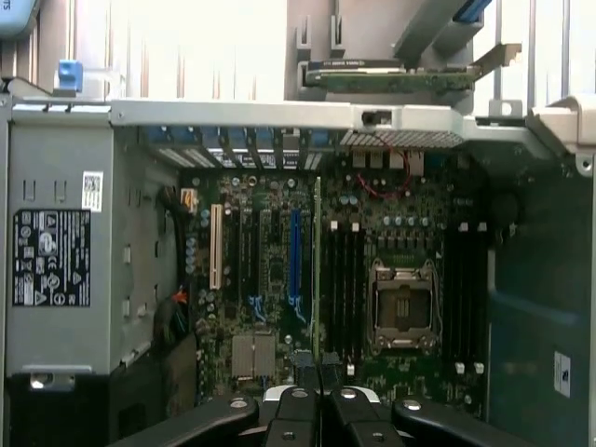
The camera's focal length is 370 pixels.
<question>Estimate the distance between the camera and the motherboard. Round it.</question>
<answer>Roughly 15 inches from the viewpoint.</answer>
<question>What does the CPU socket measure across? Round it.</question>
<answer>Around 3 inches across.</answer>
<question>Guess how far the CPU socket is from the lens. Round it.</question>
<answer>About 15 inches.</answer>
